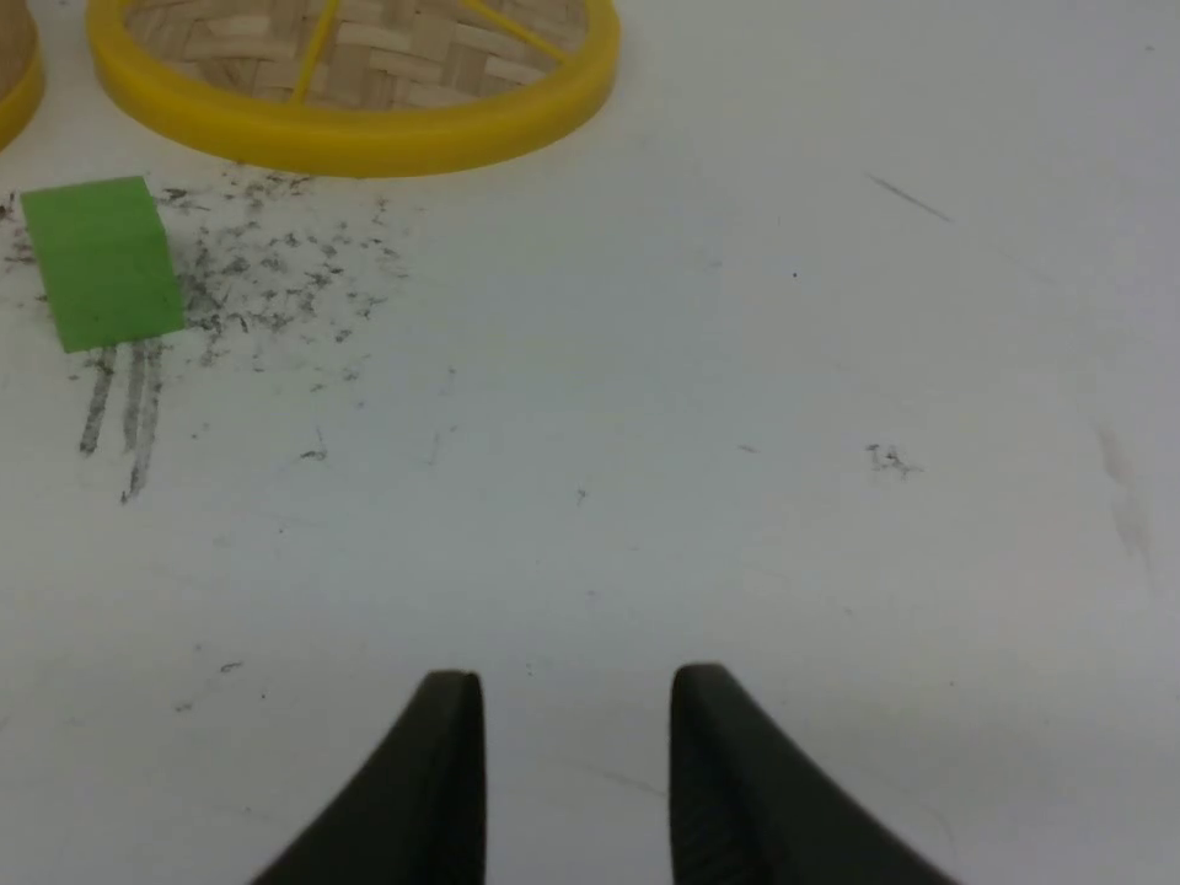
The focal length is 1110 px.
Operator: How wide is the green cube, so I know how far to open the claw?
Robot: 3.4 centimetres
